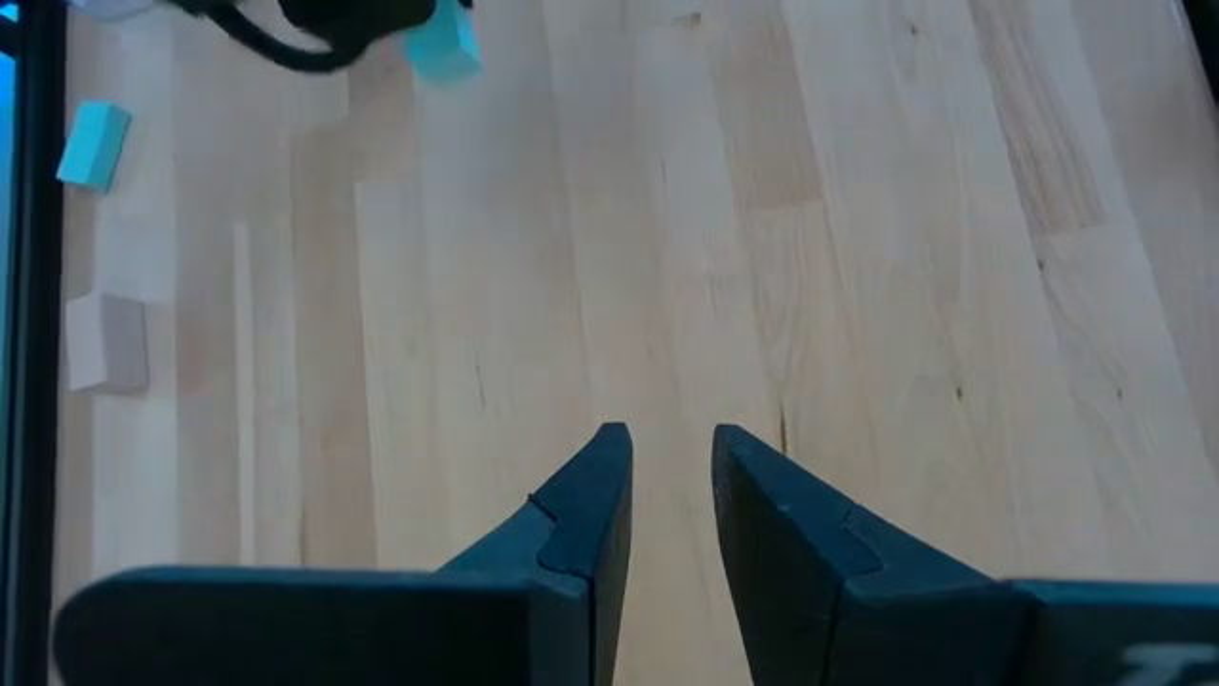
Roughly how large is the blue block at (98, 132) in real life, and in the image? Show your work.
Actual size ≈ 6.0 cm
Opposite edges: (82, 183), (108, 103)
Apparent size = √((108 - 82)² + (183 - 103)²) = 84 px
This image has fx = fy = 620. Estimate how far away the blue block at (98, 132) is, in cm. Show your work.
Depth = focal length × actual size / apparent size = 620 × 6.0 / 84 = 44.3 cm
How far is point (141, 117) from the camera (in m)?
0.45
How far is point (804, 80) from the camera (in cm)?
34.5
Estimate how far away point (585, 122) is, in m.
0.37
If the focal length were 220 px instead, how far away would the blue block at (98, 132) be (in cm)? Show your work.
Depth = focal length × actual size / apparent size = 220 × 6.0 / 84 = 15.7 cm
